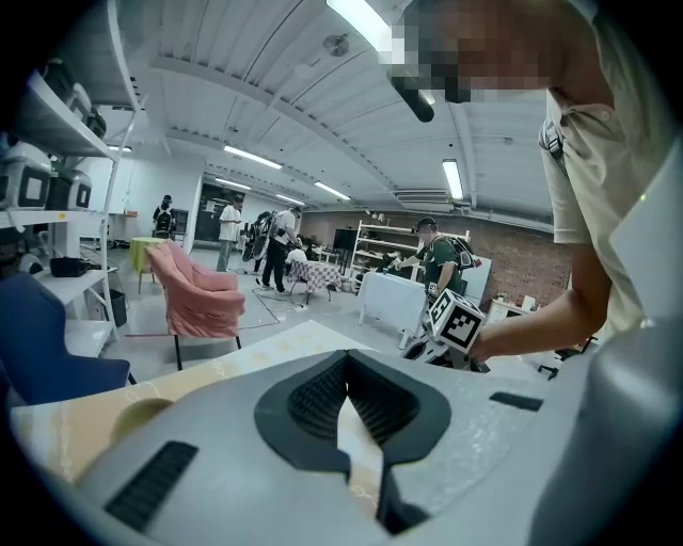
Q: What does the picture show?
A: A gripper's dark jaws are in the foreground, with a person holding a device with a black-and-white marker cube at right and more people around tables in a large white-ceilinged room.
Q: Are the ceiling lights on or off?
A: Switched on
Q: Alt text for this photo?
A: Wide fisheye view past a gripper into a workshop-like room with several people, chairs and cloth-covered tables.
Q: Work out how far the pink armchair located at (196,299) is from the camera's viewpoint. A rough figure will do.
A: 0.8 m.
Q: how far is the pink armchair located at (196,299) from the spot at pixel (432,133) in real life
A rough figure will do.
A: 3.2 m.
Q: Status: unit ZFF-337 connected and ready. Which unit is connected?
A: The connected unit is ZFF-337.
